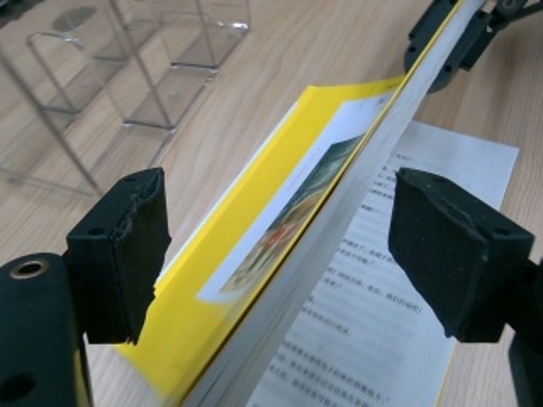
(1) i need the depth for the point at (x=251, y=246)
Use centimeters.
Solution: Close to 22.3 cm.
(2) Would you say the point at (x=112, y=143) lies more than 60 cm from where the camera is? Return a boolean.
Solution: false
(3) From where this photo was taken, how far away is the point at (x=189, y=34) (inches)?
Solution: Close to 14.6 in.
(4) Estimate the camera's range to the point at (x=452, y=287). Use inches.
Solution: That's 3.2 in.
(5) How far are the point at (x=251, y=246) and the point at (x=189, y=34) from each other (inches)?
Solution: About 10.1 in, straight-line.
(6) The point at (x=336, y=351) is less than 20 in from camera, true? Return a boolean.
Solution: true
